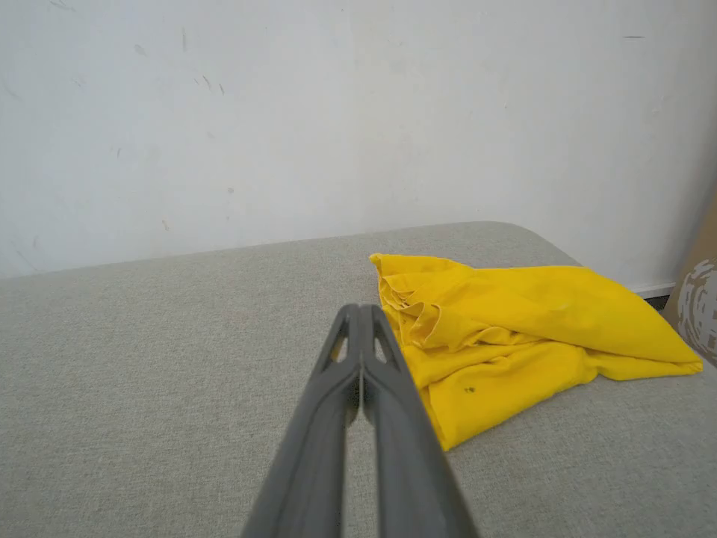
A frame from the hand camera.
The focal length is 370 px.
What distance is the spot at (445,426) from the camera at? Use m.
0.224

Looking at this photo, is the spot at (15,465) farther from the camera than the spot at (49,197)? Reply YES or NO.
NO

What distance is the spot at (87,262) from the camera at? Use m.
0.652

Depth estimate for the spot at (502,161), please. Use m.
0.640

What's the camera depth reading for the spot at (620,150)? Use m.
0.652

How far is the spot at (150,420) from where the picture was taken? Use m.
0.254

